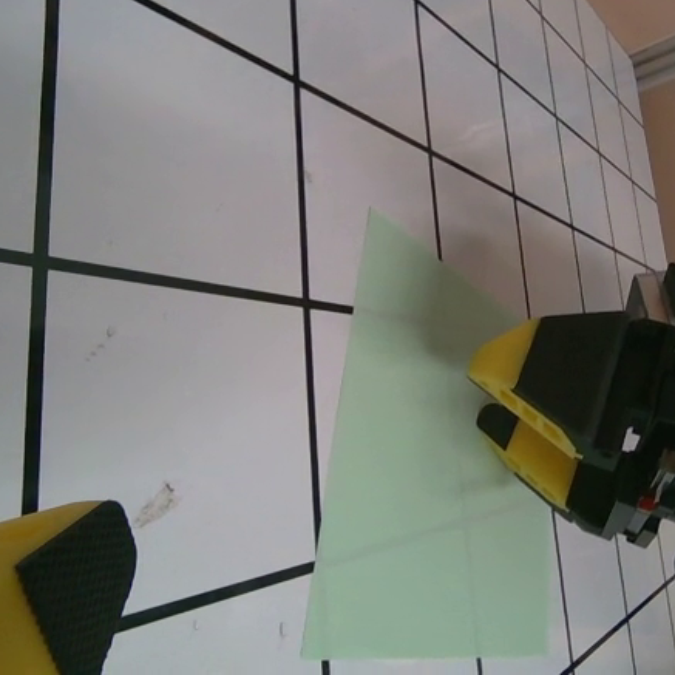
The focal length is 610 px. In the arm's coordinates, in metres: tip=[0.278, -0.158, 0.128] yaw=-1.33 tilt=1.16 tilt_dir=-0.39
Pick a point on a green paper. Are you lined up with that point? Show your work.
Green paper: pixel (431, 570)
Going straight down, the gripper lands at: (62, 533)
Offset right in the picture ≈ 0.166 m
Offset up in the picture ≈ -0.013 m
Picture right, in the arm's axes = (cos(yaw), sin(yaw)) = (cos(-1.33), sin(-1.33)) = (0.238, -0.971)
Picture up, in the arm's axes = (-sin(yaw), cos(yaw)) = (0.971, 0.238)
Move = offset right * picture right + offset up * picture up = 0.166 * (0.238, -0.971) + (-0.013) * (0.971, 0.238) = (0.027, -0.164) m
Target = tip + move = (0.278, -0.158) + (0.027, -0.164) = (0.305, -0.322) m
Distance to move = sqrt(0.027^2 + (-0.164)^2) = 0.166 m
Lined up (within 0.02 m)? 0.166 >= 0.02, so no
